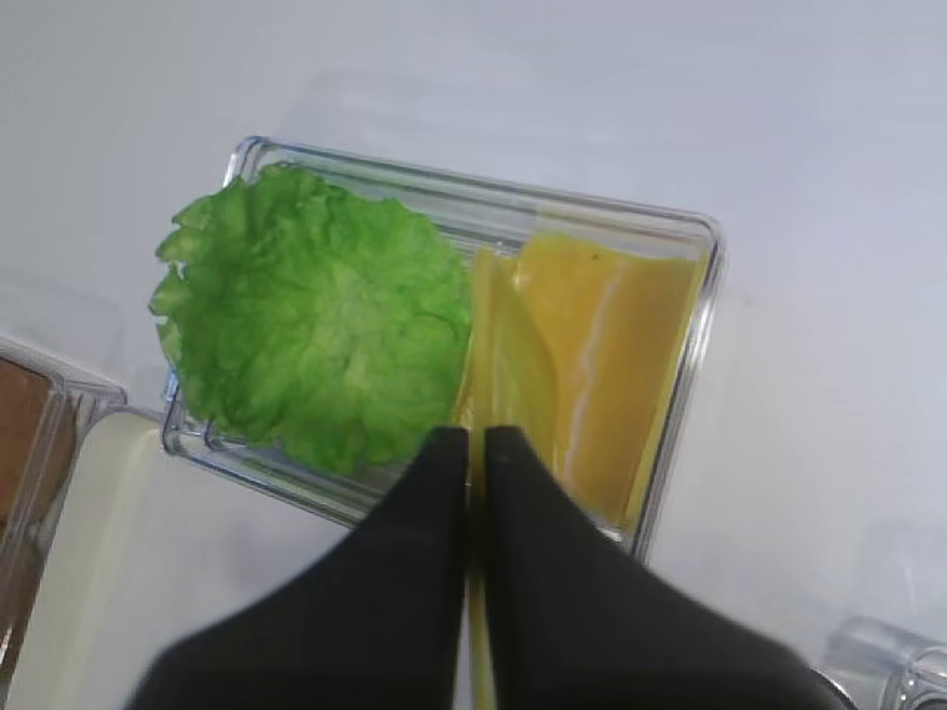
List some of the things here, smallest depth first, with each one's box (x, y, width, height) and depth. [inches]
- clear plastic container: [824, 617, 123, 93], 9.9 in
- green lettuce leaf: [149, 166, 322, 307], 12.3 in
- clear plastic tray: [163, 138, 559, 418], 12.8 in
- clear plastic container: [0, 340, 126, 357], 15.3 in
- brown patty: [0, 361, 75, 161], 15.5 in

